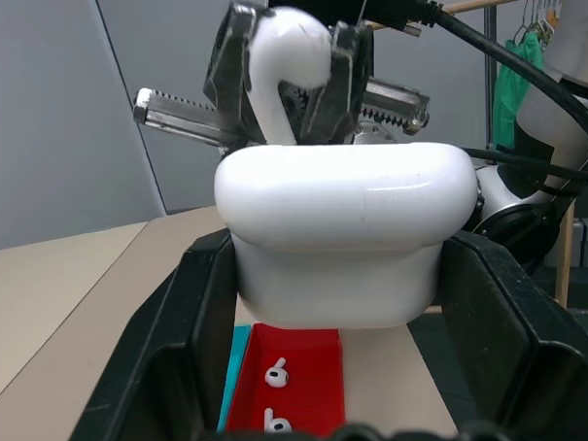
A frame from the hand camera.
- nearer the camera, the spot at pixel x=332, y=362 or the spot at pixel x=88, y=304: spot at pixel x=332, y=362
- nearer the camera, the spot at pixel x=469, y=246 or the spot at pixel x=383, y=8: spot at pixel x=469, y=246
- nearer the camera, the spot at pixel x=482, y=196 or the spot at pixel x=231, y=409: spot at pixel x=231, y=409
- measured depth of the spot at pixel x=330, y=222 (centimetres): 7.1
